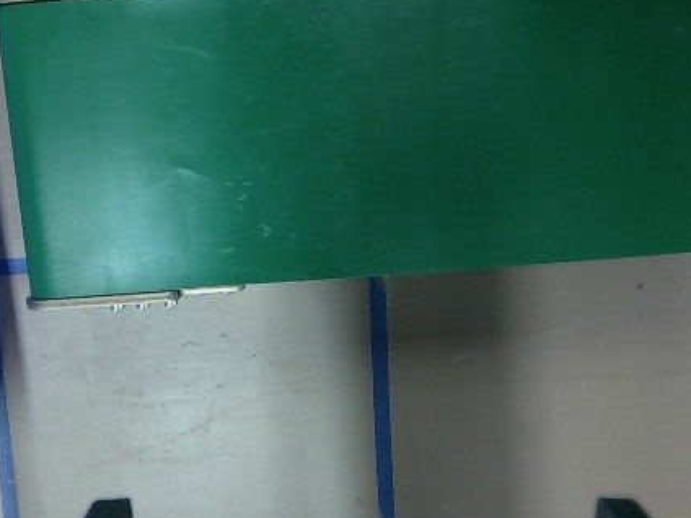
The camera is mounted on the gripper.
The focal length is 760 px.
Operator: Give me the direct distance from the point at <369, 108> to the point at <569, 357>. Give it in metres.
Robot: The distance is about 0.210 meters.
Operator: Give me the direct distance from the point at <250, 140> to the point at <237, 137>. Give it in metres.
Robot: The distance is about 0.007 meters.
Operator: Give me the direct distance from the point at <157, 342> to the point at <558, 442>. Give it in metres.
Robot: The distance is about 0.259 meters.
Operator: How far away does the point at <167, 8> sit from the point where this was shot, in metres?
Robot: 0.371 meters or so.
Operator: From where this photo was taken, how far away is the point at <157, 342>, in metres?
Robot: The depth is 0.465 meters.
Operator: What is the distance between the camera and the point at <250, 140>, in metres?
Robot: The point at <250, 140> sits about 0.383 meters away.
